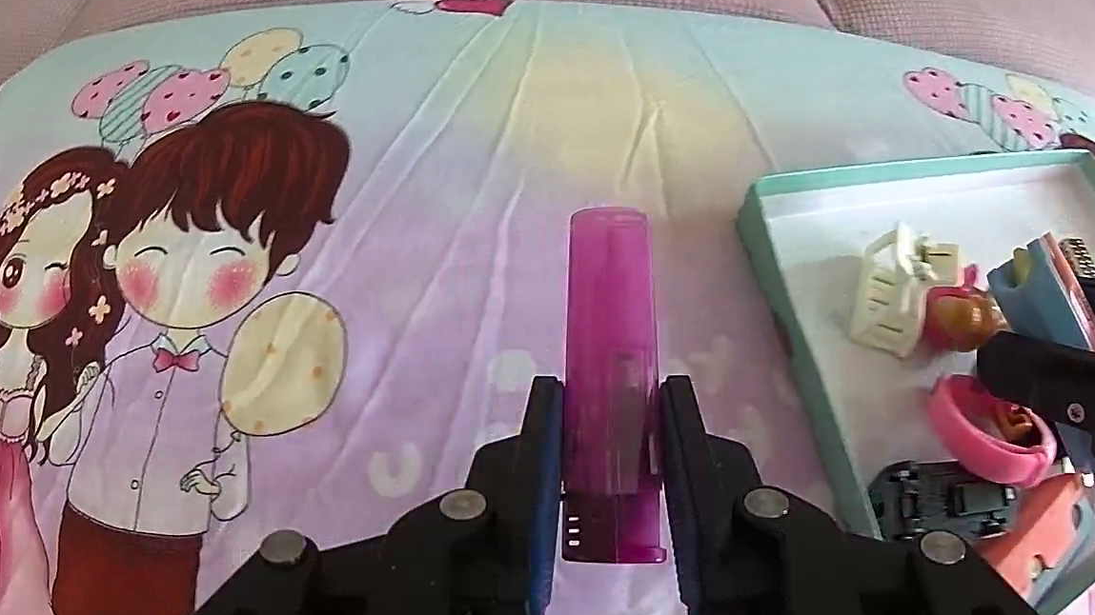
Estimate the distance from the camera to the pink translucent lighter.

It's roughly 12.2 centimeters from the lens.

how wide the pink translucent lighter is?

About 1.9 centimeters across.

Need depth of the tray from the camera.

Depth: 27.6 centimeters.

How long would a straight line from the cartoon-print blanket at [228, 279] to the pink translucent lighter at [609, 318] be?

My estimate is 20.3 centimeters.

